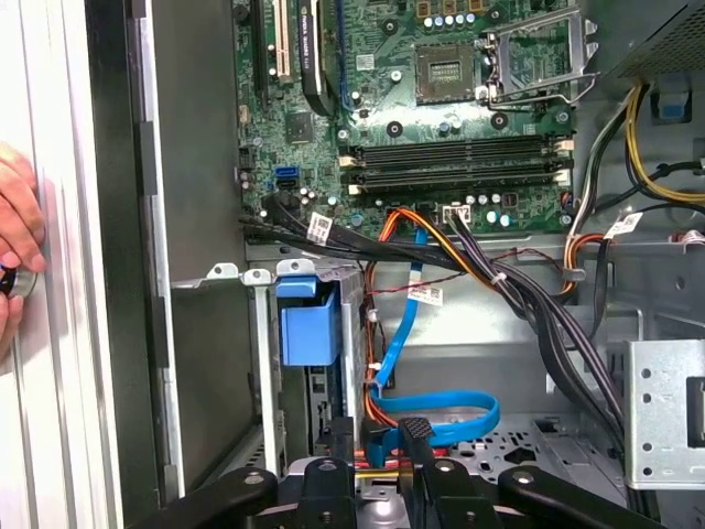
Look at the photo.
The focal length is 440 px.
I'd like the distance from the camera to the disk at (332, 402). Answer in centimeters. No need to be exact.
20 cm

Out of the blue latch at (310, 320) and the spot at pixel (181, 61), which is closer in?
the blue latch at (310, 320)

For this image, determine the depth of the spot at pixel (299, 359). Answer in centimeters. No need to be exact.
20 cm

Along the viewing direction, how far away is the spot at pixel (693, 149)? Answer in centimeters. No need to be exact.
31 cm

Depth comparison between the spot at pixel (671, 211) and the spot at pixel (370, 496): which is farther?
the spot at pixel (671, 211)

